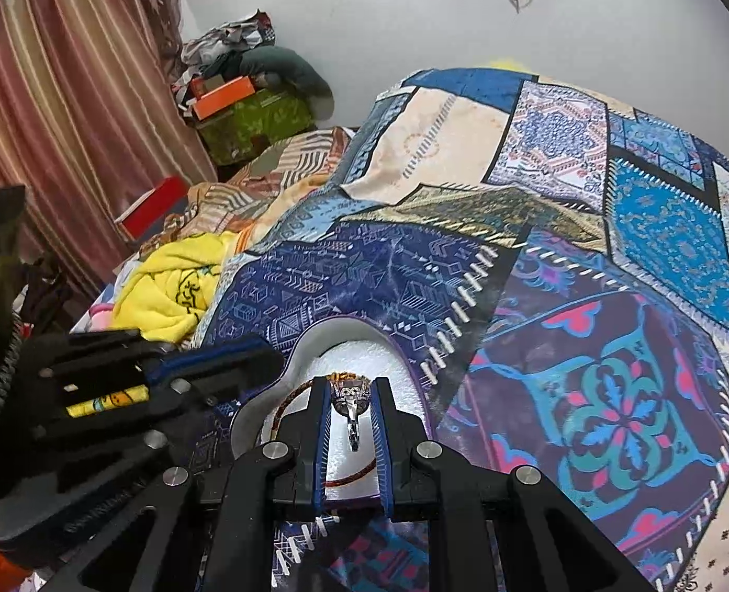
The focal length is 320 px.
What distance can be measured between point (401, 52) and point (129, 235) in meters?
1.301

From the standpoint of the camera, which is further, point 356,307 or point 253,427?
point 356,307

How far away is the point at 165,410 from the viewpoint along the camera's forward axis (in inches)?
3.47

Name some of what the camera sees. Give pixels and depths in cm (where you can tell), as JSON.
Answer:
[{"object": "blue patchwork bedspread", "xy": [616, 277], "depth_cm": 17.5}, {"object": "heart-shaped jewelry box", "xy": [313, 340], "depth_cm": 17.2}, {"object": "curtain", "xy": [41, 119]}, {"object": "silver ring", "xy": [352, 406]}]

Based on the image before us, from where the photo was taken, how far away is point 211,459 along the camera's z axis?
0.542ft

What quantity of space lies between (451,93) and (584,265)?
434 millimetres

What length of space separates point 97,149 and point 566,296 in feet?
6.229

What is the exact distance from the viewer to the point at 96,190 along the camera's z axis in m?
1.147

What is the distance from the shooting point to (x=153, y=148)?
1.317 meters

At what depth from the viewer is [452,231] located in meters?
0.220

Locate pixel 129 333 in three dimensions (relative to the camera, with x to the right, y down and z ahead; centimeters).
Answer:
(-11.4, 1.7, 12.6)

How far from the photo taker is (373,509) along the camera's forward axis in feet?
0.437

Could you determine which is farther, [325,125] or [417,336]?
[325,125]

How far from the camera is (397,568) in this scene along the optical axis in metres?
0.110

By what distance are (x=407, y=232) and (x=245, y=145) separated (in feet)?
4.682

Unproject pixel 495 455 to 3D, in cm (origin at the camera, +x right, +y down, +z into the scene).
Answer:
(6.5, 7.7, 13.5)

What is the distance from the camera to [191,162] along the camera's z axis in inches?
58.23
